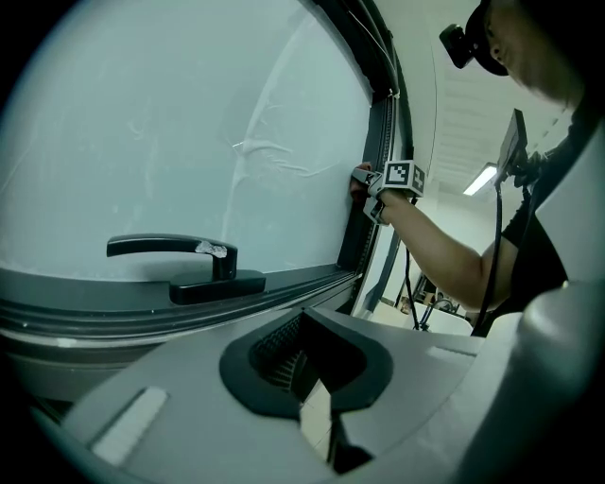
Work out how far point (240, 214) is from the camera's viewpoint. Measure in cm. 19.1cm
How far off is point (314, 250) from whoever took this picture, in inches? 14.3in
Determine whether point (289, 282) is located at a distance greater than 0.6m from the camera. No
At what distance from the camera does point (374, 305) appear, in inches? 74.0in
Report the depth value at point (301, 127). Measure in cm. 22.3cm
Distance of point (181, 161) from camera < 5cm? No
